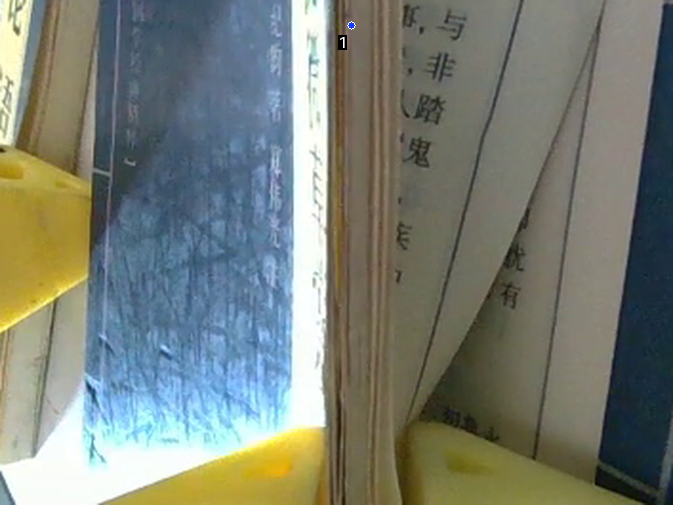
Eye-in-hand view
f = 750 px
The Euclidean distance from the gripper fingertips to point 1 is two inches.
